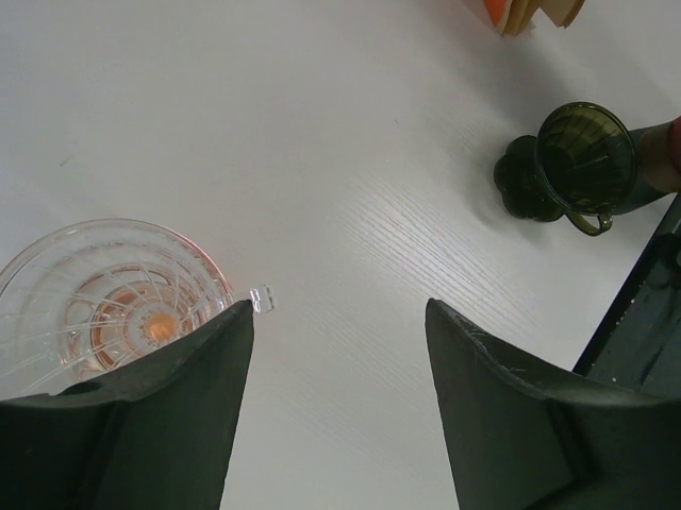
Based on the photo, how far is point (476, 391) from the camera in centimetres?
9.4

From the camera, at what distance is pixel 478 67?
0.45 metres

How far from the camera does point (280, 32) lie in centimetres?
41.2

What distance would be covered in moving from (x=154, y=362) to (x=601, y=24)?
60.4cm

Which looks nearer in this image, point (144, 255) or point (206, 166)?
point (144, 255)

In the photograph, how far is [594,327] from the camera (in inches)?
17.89

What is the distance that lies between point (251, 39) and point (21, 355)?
0.34m

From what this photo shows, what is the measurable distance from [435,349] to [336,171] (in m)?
0.30

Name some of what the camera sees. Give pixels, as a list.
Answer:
- clear glass dripper (106, 296)

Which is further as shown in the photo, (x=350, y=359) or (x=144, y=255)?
(x=350, y=359)

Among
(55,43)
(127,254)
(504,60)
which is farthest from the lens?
(504,60)

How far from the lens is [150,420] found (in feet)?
0.23

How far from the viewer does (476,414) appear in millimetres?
94

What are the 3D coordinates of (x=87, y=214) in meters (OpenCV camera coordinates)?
(-0.228, -0.039, 0.367)

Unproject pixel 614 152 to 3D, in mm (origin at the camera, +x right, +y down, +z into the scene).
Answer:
(259, -102, 395)

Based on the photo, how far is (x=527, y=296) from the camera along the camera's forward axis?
1.447ft

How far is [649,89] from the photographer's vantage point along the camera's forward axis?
0.49 meters

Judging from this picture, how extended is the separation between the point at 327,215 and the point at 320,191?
0.94 inches
